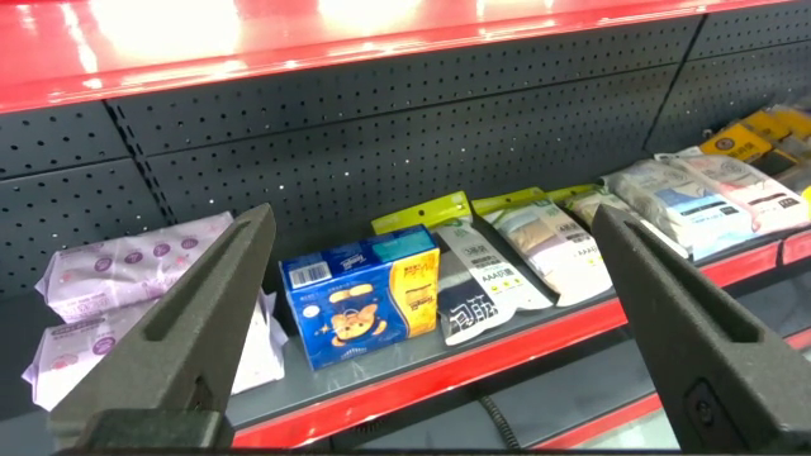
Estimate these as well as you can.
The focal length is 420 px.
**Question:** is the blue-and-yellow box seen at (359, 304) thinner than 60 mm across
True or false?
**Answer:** False

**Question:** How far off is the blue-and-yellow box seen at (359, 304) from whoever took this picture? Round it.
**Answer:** Somewhere near 44 cm.

